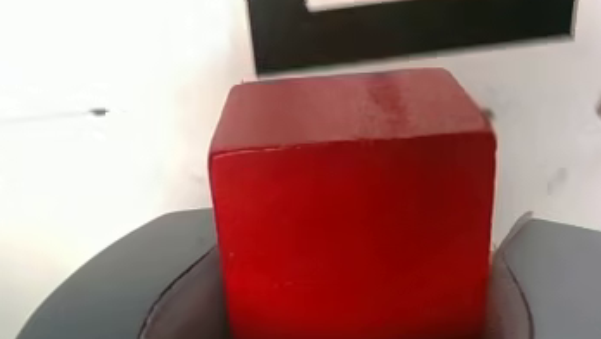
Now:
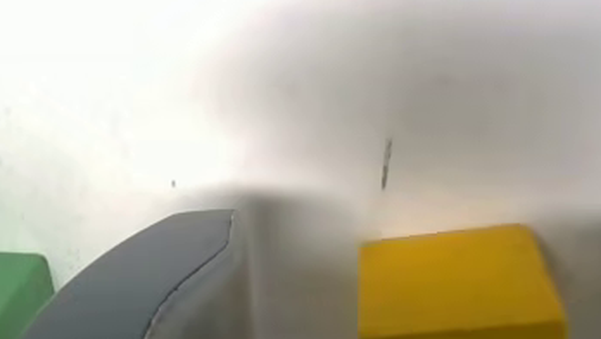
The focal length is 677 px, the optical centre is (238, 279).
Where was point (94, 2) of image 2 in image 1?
[114, 212]
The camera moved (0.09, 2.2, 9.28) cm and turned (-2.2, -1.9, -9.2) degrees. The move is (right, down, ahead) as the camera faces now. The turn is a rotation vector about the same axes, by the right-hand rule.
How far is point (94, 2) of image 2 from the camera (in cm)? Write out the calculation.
Same point in image 1: (114, 212)
Lens distortion: small
Corrected for the turn = (114, 212) rotated by (2.2, 1.9, 9.2) degrees = (151, 169)
Disparity in y = 169 − 2 = 167 px
Pixels from centre = 169 − 279 = -110 px
Depth = (focal length × move down − pixels from centre × move ahead) / disparity = (677 × 2.2 − (-110) × 9.28) / 167 = (1489.4 − (-1020.8)) / 167 = 2510.2 / 167 = 15.0 cm
